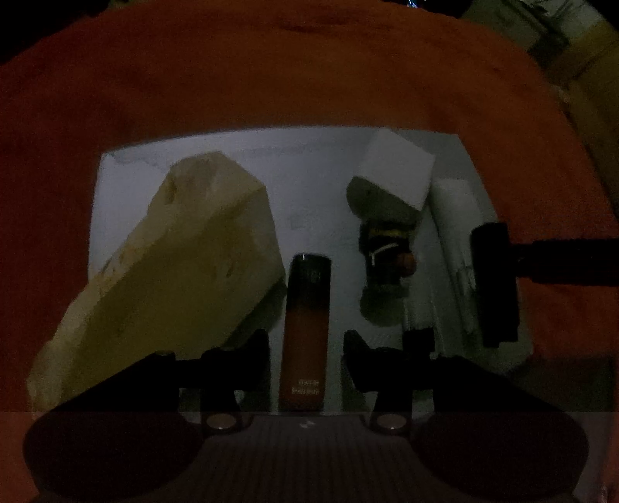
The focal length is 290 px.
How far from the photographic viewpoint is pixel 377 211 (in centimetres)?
19.8

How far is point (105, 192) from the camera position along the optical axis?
6.89 inches

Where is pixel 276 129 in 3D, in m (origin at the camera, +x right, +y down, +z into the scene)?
(-0.029, -0.112, 0.218)

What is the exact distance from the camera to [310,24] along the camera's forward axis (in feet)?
1.002

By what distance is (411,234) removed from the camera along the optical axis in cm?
20.8

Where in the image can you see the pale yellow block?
(170,279)

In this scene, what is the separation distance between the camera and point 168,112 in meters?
0.223

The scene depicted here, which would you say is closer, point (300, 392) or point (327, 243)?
point (300, 392)

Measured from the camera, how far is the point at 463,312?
193 mm

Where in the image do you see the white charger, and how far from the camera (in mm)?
[394,170], 189 mm

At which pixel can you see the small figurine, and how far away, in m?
[386,252], 0.178 m

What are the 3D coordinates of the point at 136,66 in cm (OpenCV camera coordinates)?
(-20.9, -23.8, 23.3)

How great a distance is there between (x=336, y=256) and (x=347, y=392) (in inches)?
3.61

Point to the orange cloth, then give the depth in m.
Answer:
[271, 77], 0.257 m

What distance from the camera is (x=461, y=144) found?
0.253 m

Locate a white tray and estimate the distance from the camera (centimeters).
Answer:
[317,186], 20.9 centimeters

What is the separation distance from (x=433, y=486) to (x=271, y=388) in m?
0.131

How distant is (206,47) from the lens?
0.846ft

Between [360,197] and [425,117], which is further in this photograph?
[425,117]

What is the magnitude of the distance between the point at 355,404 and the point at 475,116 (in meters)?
0.389

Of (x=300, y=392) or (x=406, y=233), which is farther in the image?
(x=406, y=233)

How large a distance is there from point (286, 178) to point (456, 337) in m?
0.175
